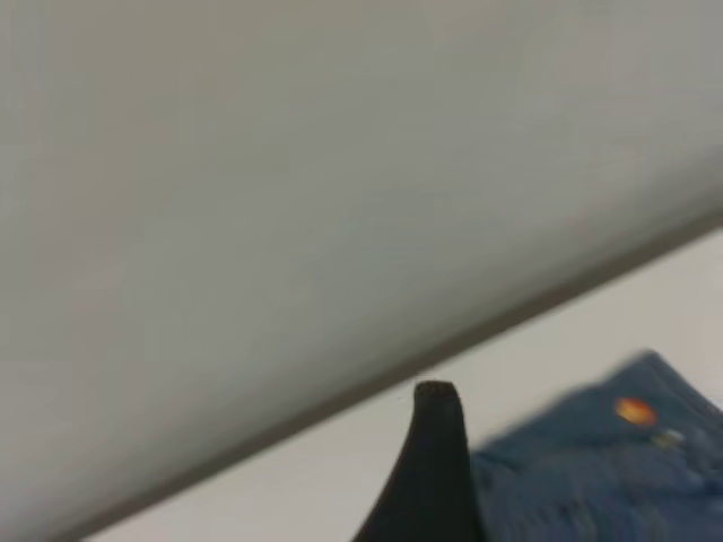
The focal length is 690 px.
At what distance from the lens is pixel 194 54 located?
1.438ft

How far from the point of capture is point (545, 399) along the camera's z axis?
680mm

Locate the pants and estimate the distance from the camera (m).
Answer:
[634, 474], 0.601 m

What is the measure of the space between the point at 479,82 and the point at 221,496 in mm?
460

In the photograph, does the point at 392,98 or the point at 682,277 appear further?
the point at 682,277

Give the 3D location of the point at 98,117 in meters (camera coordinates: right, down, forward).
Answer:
(-0.172, -0.103, 0.445)

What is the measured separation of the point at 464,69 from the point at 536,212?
215mm

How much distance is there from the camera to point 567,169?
26.33 inches

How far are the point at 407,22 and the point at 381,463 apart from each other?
41.0cm

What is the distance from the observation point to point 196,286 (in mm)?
586

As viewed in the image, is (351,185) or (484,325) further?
(484,325)

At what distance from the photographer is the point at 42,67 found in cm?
41.0

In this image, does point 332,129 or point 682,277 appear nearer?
point 332,129

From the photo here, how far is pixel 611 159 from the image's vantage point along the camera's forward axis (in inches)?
26.87

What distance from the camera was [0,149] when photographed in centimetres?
43.9

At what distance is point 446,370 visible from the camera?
2.344 feet

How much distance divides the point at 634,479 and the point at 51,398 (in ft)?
1.681

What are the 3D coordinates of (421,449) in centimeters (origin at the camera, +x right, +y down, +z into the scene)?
(0.8, 2.4, 9.9)
